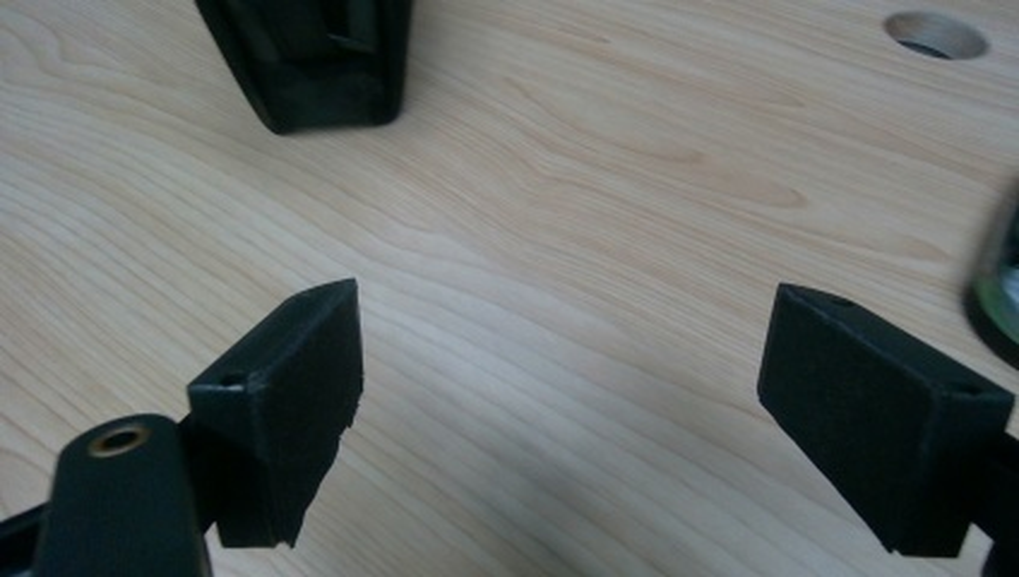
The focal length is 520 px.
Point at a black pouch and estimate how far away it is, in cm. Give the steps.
Position in the image: (311, 58)
Edges: (229, 67), (404, 67)
Apparent size = 404 − 229 = 175 px
Actual size ≈ 6.5 cm
Distance = focal length × actual size ÷ apparent size = 520 × 6.5 ÷ 175 = 19.3 cm
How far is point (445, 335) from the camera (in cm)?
16.6
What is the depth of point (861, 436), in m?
0.073
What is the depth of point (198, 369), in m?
0.158
